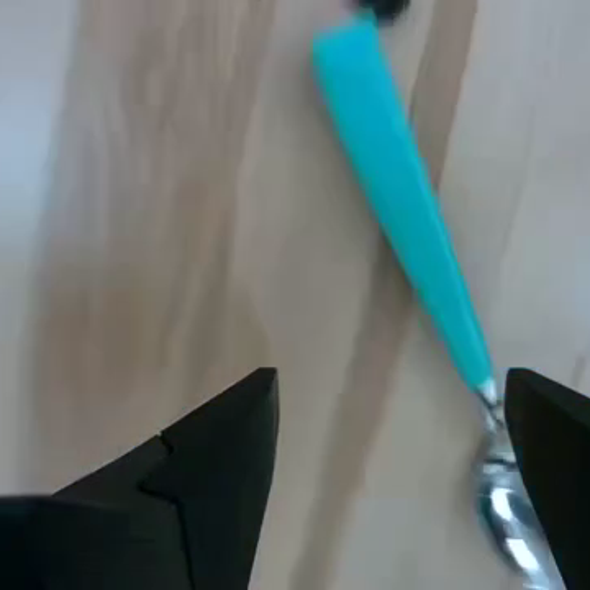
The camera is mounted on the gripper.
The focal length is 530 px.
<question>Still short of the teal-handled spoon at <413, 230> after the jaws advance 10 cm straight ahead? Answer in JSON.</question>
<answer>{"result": false}</answer>
